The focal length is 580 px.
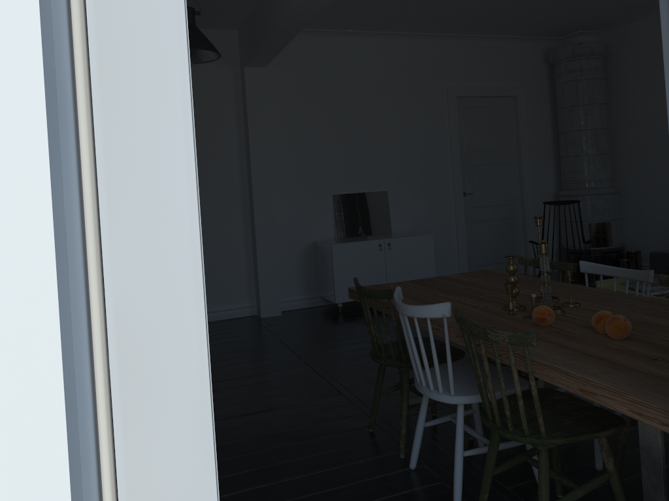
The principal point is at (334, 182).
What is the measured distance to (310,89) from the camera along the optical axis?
653 centimetres

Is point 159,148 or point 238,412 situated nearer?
point 159,148

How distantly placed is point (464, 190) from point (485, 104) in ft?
3.79

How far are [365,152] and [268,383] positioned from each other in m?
3.35

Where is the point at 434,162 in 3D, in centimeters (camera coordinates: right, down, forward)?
(122, -24, 705)

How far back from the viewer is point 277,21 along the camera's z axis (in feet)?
15.6

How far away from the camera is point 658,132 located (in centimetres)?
680

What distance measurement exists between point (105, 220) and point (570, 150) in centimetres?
767

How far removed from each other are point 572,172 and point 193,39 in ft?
18.4

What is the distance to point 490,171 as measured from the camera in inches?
291

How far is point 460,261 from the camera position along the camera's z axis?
7113mm

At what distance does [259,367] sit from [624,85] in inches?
225

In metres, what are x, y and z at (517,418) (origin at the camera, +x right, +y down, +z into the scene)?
(0.67, 0.86, 2.10)

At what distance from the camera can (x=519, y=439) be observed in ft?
6.39

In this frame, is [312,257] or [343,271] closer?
[343,271]

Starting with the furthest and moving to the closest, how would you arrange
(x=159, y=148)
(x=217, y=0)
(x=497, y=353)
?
(x=217, y=0)
(x=497, y=353)
(x=159, y=148)

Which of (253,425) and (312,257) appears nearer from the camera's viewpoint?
(253,425)

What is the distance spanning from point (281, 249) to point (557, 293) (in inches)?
151

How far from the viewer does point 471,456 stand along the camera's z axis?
2.74 meters

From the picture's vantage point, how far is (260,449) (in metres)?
2.99

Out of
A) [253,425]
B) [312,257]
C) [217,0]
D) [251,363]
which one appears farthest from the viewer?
[312,257]

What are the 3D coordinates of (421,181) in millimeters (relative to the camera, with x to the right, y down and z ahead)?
(1059, -4, 6986)

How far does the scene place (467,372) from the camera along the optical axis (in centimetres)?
263
